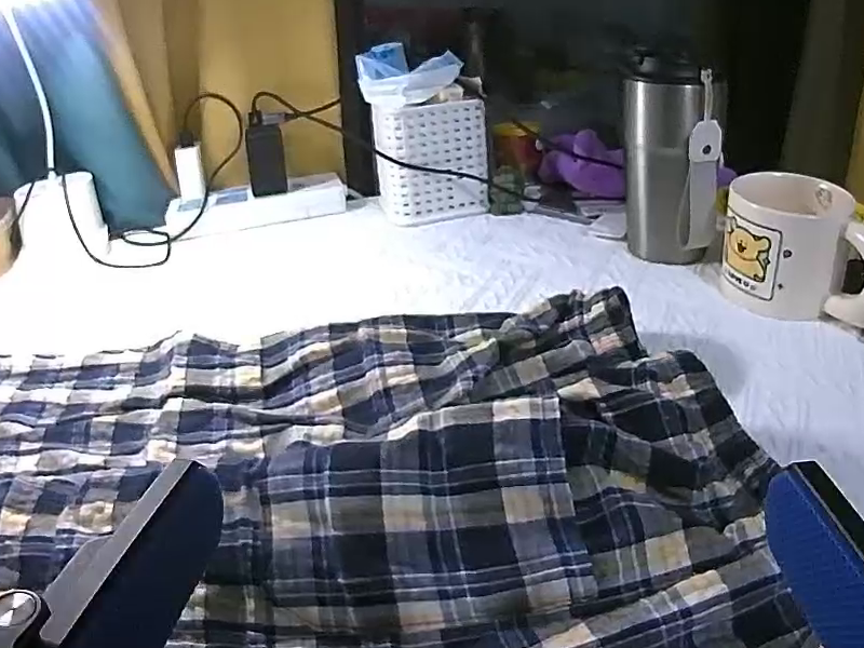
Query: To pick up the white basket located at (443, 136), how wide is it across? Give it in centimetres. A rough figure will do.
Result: 10 centimetres
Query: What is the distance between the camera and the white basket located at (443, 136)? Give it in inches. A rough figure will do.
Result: 24 inches
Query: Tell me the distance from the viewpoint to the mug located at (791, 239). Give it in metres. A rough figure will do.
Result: 0.41 metres
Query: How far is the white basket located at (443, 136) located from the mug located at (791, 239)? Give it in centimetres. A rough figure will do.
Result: 33 centimetres
